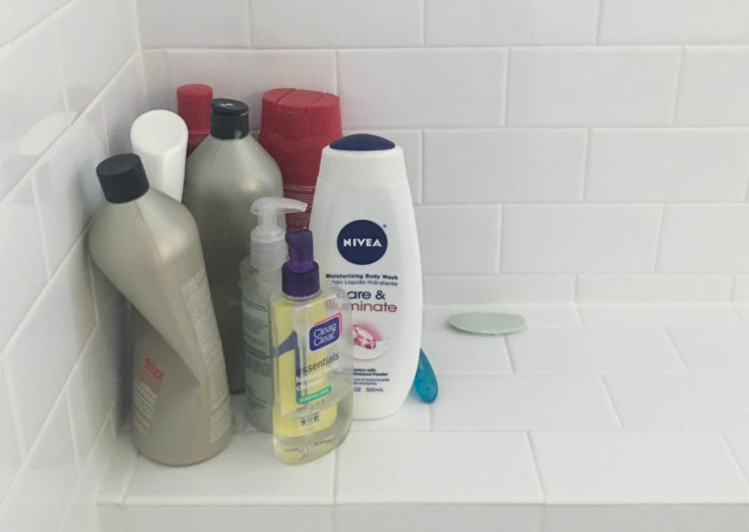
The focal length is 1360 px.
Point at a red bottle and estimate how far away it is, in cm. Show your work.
Pixel: (299, 140)
Endpoints: (297, 228), (299, 90)
Span in the image = √((299 − 297)² + (228 − 90)²) = 138 px
True span ≈ 11.4 cm
Depth = focal length × true span ÷ span in the image = 1360 × 11.4 ÷ 138 = 112.3 cm
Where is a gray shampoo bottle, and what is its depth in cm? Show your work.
Pixel: (162, 315)
Endpoints: (124, 154), (195, 462)
Span in the image = √((195 − 124)² + (462 − 154)²) = 316 px
True span ≈ 23.3 cm
Depth = focal length × true span ÷ span in the image = 1360 × 23.3 ÷ 316 = 100.3 cm
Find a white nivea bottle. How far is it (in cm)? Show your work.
Pixel: (373, 263)
Endpoints: (357, 134), (390, 414)
Span in the image = √((390 − 357)² + (414 − 134)²) = 282 px
True span ≈ 22.0 cm
Depth = focal length × true span ÷ span in the image = 1360 × 22.0 ÷ 282 = 106.1 cm
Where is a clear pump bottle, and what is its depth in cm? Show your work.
Pixel: (257, 301)
Endpoints: (253, 424), (271, 198)
Span in the image = √((271 − 253)² + (424 − 198)²) = 227 px
True span ≈ 17.7 cm
Depth = focal length × true span ÷ span in the image = 1360 × 17.7 ÷ 227 = 106.0 cm
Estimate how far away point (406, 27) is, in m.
1.16
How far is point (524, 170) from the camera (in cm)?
121.5
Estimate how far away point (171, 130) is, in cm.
105.3
